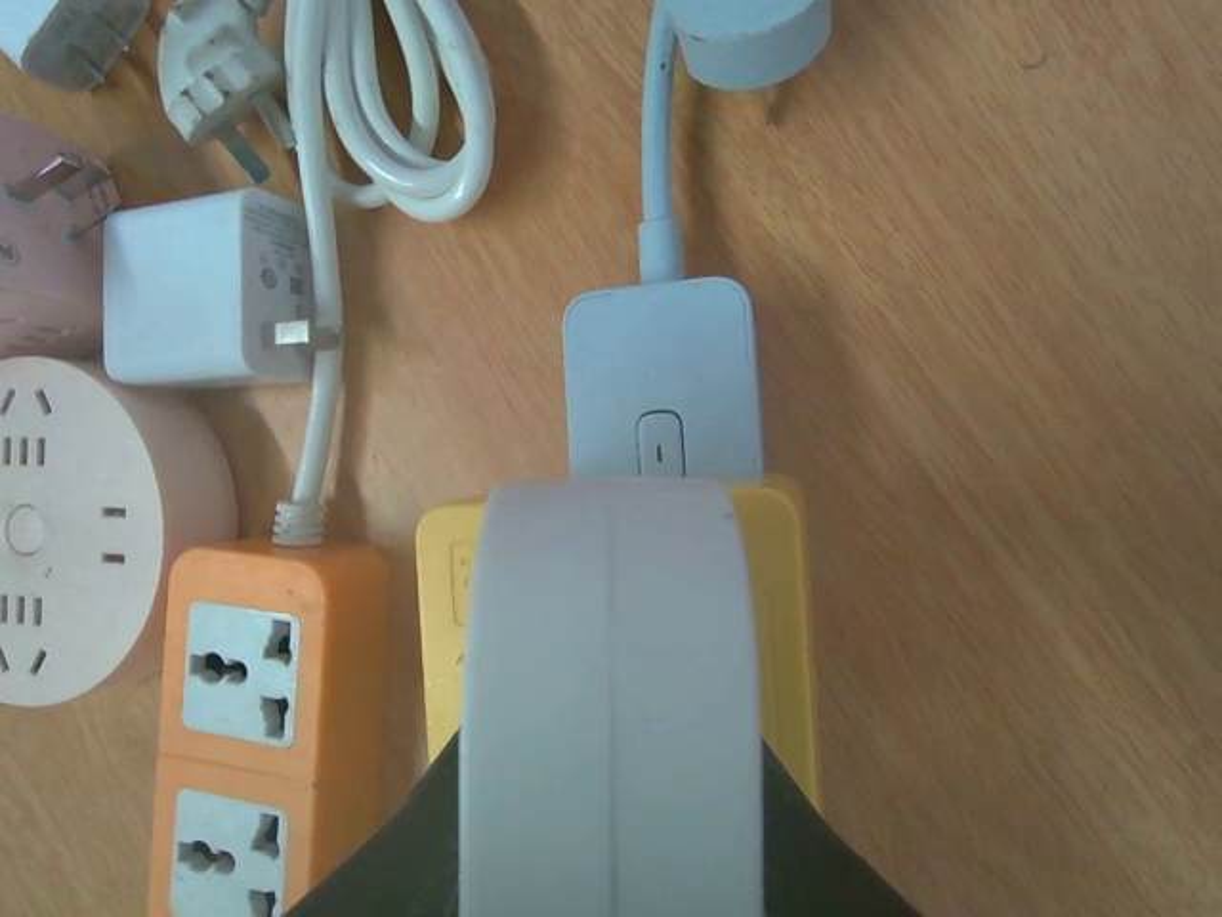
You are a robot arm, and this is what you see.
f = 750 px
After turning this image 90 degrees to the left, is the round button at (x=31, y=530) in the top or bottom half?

bottom

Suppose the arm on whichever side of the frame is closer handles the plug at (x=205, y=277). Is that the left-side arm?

yes

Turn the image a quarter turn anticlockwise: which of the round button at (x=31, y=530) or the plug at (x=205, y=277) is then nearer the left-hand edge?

the plug

